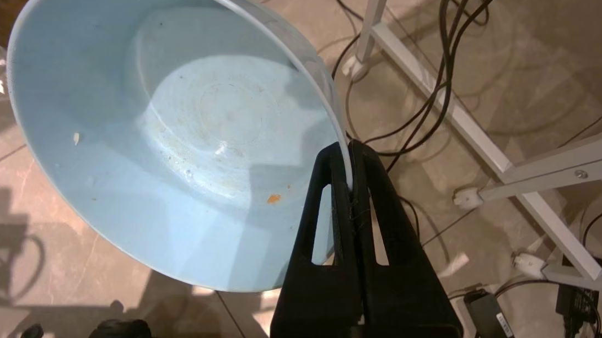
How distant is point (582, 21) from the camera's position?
718 mm

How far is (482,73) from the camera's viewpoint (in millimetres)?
706

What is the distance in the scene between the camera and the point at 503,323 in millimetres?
603

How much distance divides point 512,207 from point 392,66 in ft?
1.201

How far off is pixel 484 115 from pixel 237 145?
26.16 inches

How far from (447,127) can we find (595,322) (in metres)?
0.441

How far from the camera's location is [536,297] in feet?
2.080

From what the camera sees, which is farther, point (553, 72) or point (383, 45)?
point (553, 72)

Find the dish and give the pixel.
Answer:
(173, 127)

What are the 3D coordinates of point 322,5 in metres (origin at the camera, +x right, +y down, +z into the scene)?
(0.046, -0.351, 0.755)

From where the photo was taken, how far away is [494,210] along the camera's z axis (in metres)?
0.658

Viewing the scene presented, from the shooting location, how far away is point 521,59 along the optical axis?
2.321 ft

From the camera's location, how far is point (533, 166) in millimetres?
435

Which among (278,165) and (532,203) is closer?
(278,165)

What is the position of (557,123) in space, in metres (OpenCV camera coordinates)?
(0.517, -0.093, 0.683)

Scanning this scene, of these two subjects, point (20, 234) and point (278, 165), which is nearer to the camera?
point (278, 165)

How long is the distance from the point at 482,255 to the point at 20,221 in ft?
2.916

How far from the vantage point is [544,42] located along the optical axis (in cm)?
71.3
